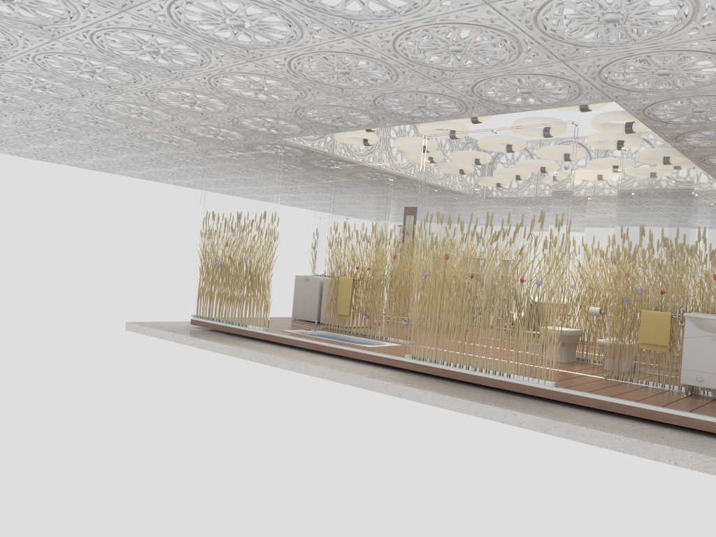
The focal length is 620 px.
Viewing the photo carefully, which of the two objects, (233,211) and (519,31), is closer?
(519,31)

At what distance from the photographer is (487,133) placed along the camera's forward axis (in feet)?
21.9

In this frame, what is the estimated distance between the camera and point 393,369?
24.3 feet

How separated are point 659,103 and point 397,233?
3975 mm

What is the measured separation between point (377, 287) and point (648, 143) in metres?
6.28

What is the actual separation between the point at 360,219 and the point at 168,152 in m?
4.04

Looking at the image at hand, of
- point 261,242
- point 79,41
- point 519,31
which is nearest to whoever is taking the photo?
point 519,31

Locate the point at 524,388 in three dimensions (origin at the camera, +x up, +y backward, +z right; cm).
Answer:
(-121, -624, 168)

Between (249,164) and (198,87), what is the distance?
2639 millimetres

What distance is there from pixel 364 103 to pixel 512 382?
335cm

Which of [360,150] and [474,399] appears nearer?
[474,399]

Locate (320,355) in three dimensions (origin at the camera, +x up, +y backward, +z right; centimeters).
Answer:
(-113, -806, -49)

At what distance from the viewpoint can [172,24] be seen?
4917 millimetres

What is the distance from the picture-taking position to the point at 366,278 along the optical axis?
365 inches

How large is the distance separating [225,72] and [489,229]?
3.13 metres

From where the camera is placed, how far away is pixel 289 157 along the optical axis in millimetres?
10550

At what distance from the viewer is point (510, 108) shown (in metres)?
6.45

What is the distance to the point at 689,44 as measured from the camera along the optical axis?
14.6 feet

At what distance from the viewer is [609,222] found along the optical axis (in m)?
8.23

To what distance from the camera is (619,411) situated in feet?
18.5

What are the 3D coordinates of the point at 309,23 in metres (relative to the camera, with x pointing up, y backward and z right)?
(1.84, -4.66, -0.36)

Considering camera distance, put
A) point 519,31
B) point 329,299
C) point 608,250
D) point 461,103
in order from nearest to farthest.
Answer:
point 519,31, point 461,103, point 608,250, point 329,299

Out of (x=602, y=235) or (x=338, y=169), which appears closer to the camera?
(x=602, y=235)
